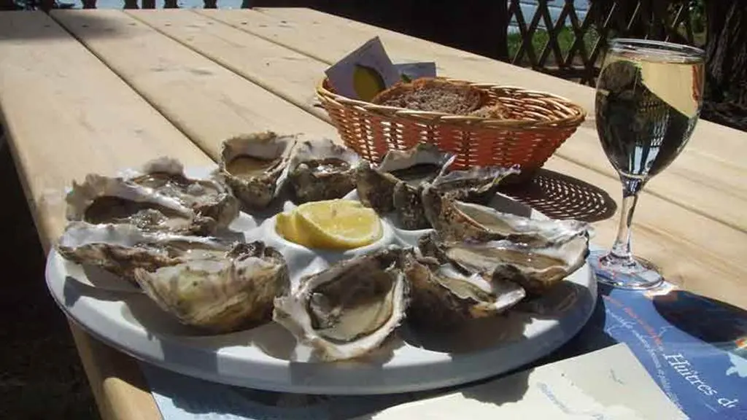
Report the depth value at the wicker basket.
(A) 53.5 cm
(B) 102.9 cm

(B) 102.9 cm

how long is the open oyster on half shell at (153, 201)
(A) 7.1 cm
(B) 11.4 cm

(B) 11.4 cm

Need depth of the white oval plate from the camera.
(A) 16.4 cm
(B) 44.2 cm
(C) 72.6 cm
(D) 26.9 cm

(C) 72.6 cm

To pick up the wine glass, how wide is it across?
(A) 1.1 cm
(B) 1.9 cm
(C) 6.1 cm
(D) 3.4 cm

(C) 6.1 cm

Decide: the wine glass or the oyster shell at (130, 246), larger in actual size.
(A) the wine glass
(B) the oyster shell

(A) the wine glass

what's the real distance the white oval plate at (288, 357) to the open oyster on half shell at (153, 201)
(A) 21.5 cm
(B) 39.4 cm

(A) 21.5 cm

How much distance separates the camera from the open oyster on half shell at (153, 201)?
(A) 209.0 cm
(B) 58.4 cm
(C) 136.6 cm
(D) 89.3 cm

(D) 89.3 cm

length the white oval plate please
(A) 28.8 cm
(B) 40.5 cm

(A) 28.8 cm

